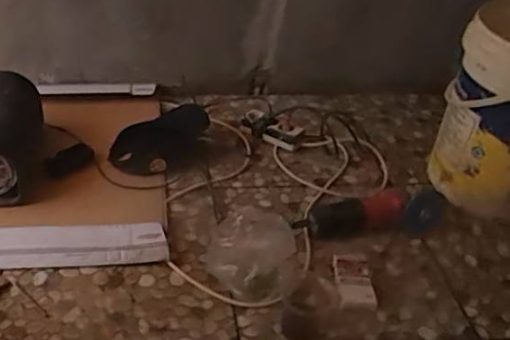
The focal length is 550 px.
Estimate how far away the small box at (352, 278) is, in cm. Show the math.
Edges: (347, 254), (360, 307)
Actual span ≈ 9.6 cm
Apparent span = √((360 - 347)² + (307 - 254)²) = 55 px
Depth = focal length × actual span / apparent span = 550 × 9.6 / 55 = 96.0 cm
